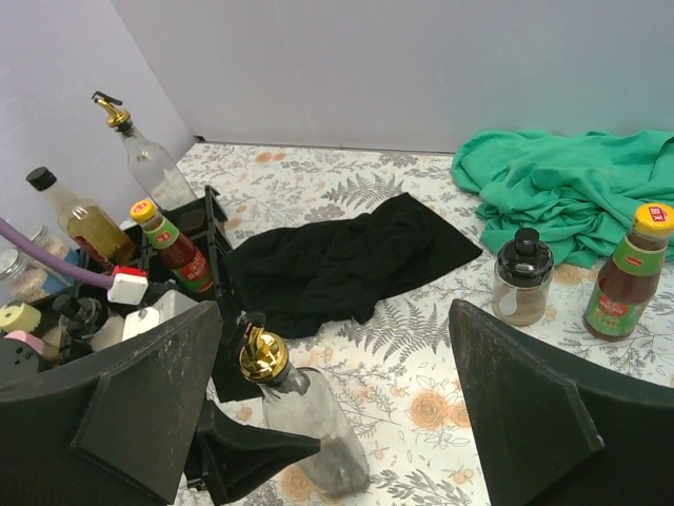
### How far apart are the fingertips and the black-lidded jar near (524, 260)?
A: 0.366 m
B: 0.190 m
A: 0.366 m

### For alignment with the black cloth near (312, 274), what lateral step should the arm take?
A: right by 0.036 m
B: left by 0.036 m
B: left by 0.036 m

### I'd like the distance from the camera to the black cloth.
A: 0.587 m
B: 0.139 m
C: 0.286 m
D: 0.068 m
A: 0.587 m

